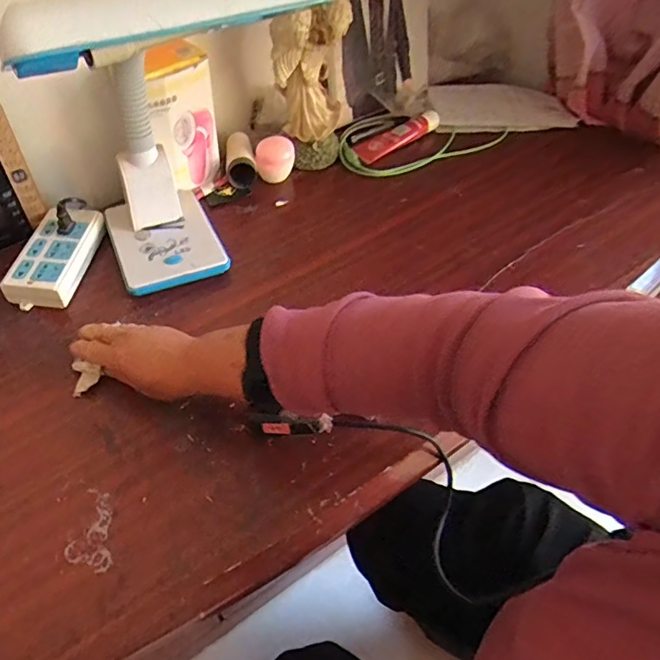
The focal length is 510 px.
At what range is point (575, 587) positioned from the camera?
29.6 cm

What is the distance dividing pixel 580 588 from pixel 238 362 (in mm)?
261

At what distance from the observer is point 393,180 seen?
2.475 feet

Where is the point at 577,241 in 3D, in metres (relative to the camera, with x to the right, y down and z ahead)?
(0.282, -0.102, 0.686)

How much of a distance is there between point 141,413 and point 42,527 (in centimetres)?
13.6

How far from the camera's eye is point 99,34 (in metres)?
0.32

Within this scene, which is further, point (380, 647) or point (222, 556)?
point (380, 647)

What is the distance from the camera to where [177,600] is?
37.7 centimetres

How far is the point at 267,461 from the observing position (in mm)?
460

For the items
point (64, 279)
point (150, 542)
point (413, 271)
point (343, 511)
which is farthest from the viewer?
point (413, 271)

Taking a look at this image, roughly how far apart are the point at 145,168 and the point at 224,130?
10.99 inches

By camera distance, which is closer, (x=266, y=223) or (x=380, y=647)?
(x=266, y=223)

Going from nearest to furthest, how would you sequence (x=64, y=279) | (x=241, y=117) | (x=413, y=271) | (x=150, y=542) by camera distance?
1. (x=150, y=542)
2. (x=64, y=279)
3. (x=413, y=271)
4. (x=241, y=117)

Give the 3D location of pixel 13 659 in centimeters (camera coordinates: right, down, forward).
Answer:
(-23.9, 24.9, 32.9)

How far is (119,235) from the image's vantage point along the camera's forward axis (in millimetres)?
615

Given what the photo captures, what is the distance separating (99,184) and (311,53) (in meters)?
0.34

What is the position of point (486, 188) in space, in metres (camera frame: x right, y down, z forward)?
(0.194, -0.186, 0.744)

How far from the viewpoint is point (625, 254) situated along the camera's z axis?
692mm

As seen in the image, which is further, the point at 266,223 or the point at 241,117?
the point at 241,117

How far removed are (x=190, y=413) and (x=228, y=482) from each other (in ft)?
0.28

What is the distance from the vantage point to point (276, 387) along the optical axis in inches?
15.51

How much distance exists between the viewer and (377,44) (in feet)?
2.75

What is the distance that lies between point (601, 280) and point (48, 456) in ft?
2.17
